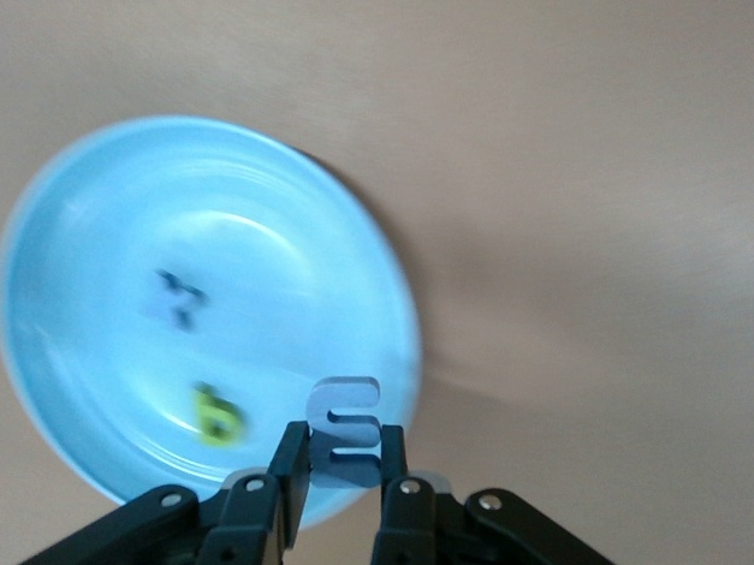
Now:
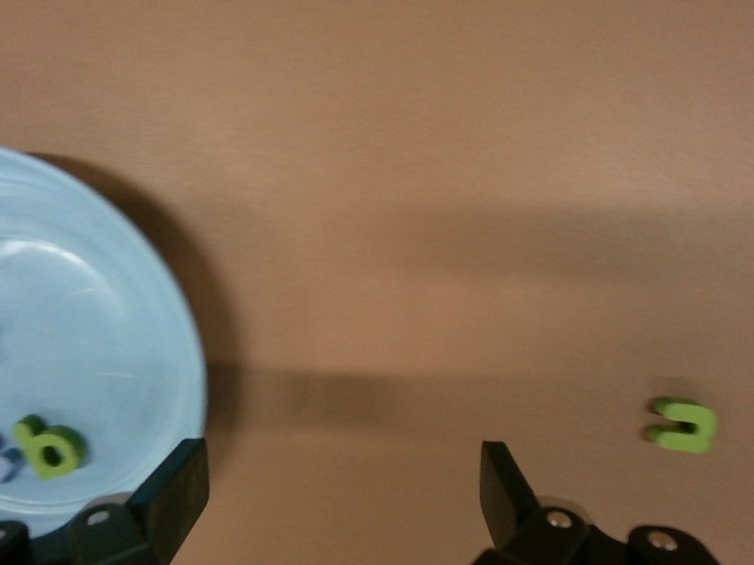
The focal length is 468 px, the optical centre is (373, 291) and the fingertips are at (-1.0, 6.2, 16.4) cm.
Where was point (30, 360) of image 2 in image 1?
[223, 336]
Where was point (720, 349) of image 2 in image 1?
out of view
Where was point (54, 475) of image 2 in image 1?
[218, 446]
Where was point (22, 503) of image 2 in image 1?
[188, 463]
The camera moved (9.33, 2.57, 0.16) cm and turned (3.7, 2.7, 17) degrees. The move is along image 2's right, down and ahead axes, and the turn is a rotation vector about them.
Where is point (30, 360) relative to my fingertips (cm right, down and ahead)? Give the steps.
In image 1: (223, 336)
Lens distortion: small
Corrected for the turn = (223, 336) rotated by (-3.7, -2.7, -17) degrees = (222, 414)
Disparity in x = 222 - 30 = 192 px
Pixels from centre = 222 - 373 = -151 px
Depth = (focal length · move right - pixels from centre · move ahead) / disparity = (468 · 9.33 - (-151) · 0.16) / 192 = (4366.44 - (-24.16)) / 192 = 4390.6 / 192 = 22.9 cm
Right of the camera ≈ -17.0 cm
Down from the camera ≈ 3.4 cm
From the fingertips = (right, down, depth) - fingertips = (-17.0, 3.4, 22.9) - (-1.0, 6.2, 16.4) = (-16.0, -2.8, 6.5) cm
Between the fingers? no
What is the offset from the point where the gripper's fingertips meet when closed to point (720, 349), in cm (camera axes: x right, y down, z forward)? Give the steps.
In image 1: out of view, so can't triangulate
Depth by eye ≈ 21.4 cm
Right of the camera ≈ 16.1 cm
Down from the camera ≈ 2.7 cm
From the fingertips = (right, down, depth) - fingertips = (16.1, 2.7, 21.4) - (-1.0, 6.2, 16.4) = (17.1, -3.5, 5.0) cm
Between the fingers? no
